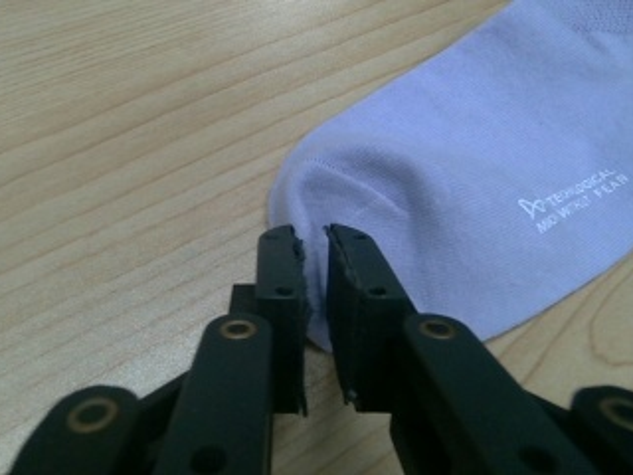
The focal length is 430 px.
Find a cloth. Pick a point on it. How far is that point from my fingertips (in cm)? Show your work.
Where the fingertips would meet: pixel (303, 266), depth ≈ 11.4 cm
Cloth: pixel (501, 165), depth ≈ 11.6 cm
Forward = object depth − fingertip depth = 11.6 − 11.4 = 0.2 cm
Right of the fingertips ≈ 5.4 cm
Down from the fingertips ≈ -2.7 cm
Distance = √(forward² + right² + down²) = √(0.2² + 5.4² + (-2.7)²) = 6.0 cm
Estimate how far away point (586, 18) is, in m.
0.15
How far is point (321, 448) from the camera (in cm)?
9.9
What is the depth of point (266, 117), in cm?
13.6
